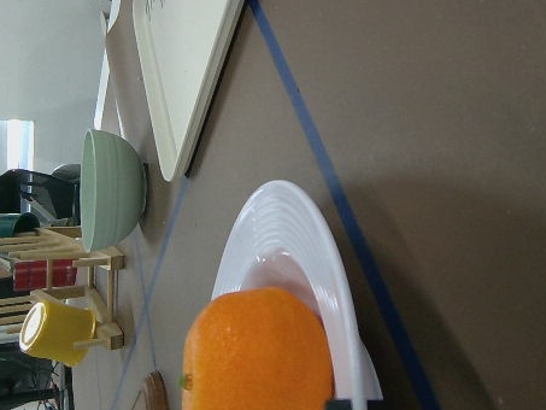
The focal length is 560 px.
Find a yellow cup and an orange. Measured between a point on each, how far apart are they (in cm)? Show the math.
Yellow cup: at (53, 326), depth ≈ 70.7 cm
Orange: at (257, 358), depth ≈ 19.2 cm
Offset in the image plane ≈ 35.3 cm
Depth offset = 70.7 - 19.2 = 51.5 cm
Distance = sqrt(offset in the image plane^2 + depth offset^2) = sqrt(35.3^2 + 51.5^2) = 62.4 cm
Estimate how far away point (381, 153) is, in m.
0.223
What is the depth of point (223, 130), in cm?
39.0
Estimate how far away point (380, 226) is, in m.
0.222
